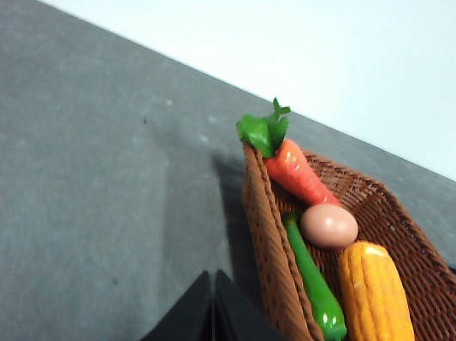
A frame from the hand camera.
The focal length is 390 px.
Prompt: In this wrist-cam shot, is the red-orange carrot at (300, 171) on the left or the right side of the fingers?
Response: I'm going with right.

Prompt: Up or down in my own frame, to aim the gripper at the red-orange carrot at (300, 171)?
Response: You'd move down.

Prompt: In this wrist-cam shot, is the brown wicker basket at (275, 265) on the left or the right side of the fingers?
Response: I'm going with right.

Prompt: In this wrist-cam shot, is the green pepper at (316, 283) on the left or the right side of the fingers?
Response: I'm going with right.

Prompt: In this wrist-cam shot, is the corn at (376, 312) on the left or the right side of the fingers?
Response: I'm going with right.

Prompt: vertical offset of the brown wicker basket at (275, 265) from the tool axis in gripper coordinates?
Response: You'd move 67 mm down.

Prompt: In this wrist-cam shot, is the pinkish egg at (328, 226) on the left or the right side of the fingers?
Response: I'm going with right.

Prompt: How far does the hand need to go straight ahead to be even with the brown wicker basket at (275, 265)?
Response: 117 mm forward.

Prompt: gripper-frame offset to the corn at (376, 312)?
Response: The TCP reaches the corn at (376, 312) after a tool-frame translation of 114 mm right, 108 mm down and 123 mm forward.

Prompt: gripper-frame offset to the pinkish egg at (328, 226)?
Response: Move 108 mm right, 92 mm down and 227 mm forward.

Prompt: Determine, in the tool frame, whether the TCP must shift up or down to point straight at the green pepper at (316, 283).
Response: Shift down.

